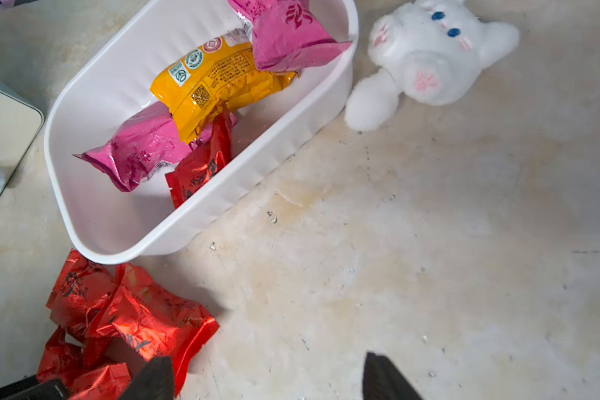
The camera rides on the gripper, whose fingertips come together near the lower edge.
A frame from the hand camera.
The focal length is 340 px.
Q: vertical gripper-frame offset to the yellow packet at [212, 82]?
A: 3.8 cm up.
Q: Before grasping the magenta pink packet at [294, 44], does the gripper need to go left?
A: No.
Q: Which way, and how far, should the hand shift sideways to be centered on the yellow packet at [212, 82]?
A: 3.0 cm left.
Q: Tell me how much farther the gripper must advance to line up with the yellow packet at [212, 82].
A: Roughly 18.6 cm.
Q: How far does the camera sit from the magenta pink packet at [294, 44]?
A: Roughly 19.3 cm.
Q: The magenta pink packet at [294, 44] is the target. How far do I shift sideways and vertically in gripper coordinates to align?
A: 2.2 cm right / 6.6 cm up.
